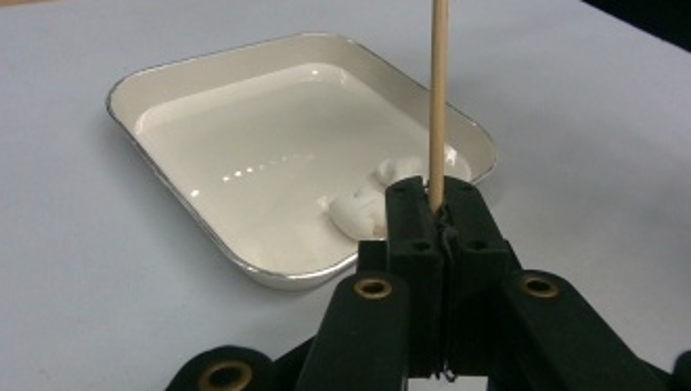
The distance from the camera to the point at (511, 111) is 29.4 centimeters.
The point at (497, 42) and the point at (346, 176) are 22.0 centimeters apart.
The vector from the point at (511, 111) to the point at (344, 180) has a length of 14.0 centimeters.
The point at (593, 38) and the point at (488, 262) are 41.8 centimeters apart.
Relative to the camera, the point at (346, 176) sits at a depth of 22.6 centimeters.
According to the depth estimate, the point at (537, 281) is 7.2 centimeters from the camera.
